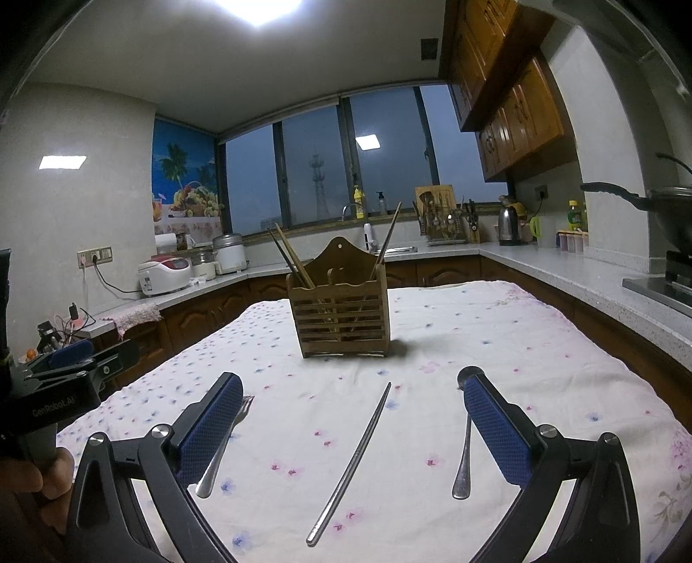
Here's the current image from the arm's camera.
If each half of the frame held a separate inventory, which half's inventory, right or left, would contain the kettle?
Right.
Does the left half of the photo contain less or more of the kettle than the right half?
Less.
